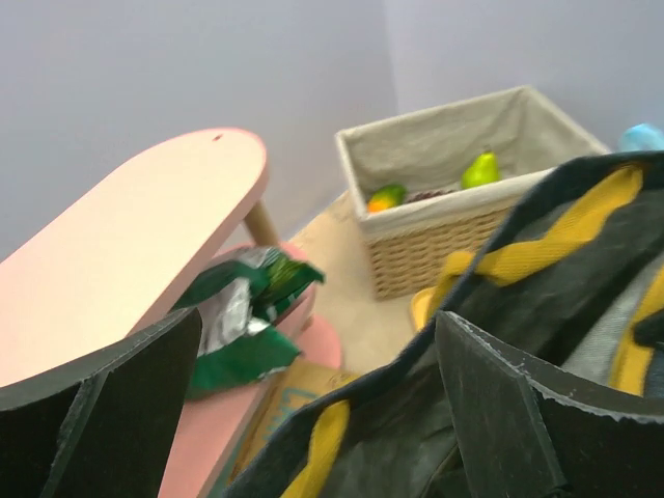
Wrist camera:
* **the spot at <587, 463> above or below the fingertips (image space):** below
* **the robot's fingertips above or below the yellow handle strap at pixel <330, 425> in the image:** above
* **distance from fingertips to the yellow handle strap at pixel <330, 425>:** 0.08 m
